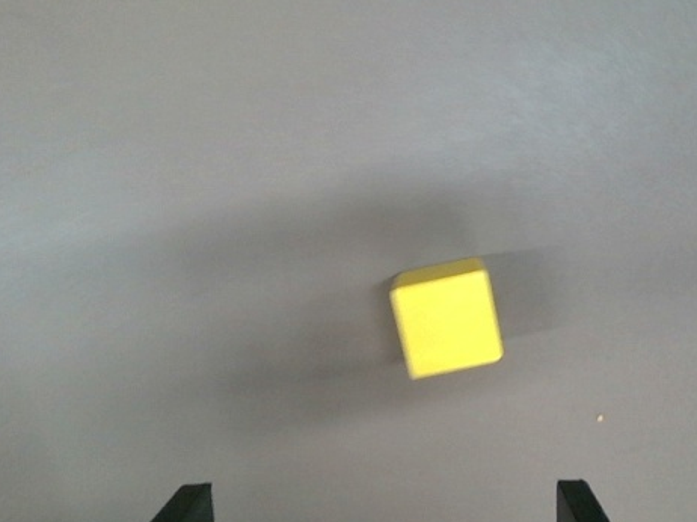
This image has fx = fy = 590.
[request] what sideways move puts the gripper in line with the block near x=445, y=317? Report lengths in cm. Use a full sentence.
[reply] Measured sideways from the fingers, the position of the block near x=445, y=317 is 2.3 centimeters right.
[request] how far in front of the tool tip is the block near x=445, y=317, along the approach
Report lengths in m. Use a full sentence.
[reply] Moving straight along its axis, the tool tip reaches the level of the block near x=445, y=317 after 0.143 meters.
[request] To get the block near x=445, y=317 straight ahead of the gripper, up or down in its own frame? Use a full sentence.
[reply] For pointing at the block near x=445, y=317, the required vertical shift in the end effector's frame is up.
